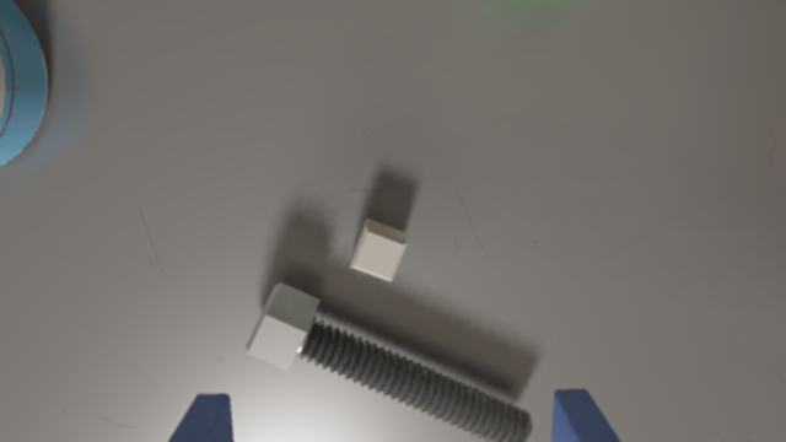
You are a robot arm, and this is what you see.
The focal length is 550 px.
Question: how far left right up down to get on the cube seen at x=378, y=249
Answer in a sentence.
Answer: Move 0.5 cm left and 1.3 cm up to align with the cube seen at x=378, y=249.

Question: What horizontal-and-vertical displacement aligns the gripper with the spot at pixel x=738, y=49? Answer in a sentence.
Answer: 14.6 cm right and 9.3 cm up should do it.

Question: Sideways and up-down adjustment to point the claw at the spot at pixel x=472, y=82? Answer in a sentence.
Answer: 3.4 cm right and 8.0 cm up should do it.

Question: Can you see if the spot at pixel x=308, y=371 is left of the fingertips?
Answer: Yes.

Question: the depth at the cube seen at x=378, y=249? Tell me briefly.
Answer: Estimated at 22.9 cm.

